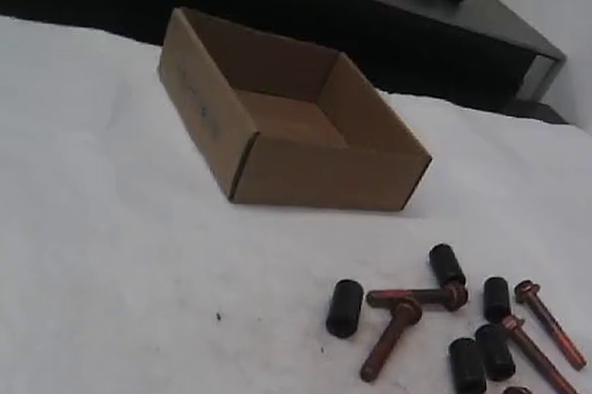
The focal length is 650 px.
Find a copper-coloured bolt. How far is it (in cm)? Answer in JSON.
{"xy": [513, 325], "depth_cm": 42.4}
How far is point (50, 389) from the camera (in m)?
0.258
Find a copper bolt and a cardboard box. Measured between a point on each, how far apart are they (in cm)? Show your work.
Copper bolt: at (527, 290), depth: about 46.7 cm
Cardboard box: at (290, 124), depth: about 50.9 cm
Offset in the image plane: about 21.8 cm
Depth offset = 50.9 - 46.7 = 4.2 cm
Distance = sqrt(offset in the image plane^2 + depth offset^2) = sqrt(21.8^2 + 4.2^2) = 22.2 cm
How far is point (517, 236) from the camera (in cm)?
55.6
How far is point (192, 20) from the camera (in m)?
0.456
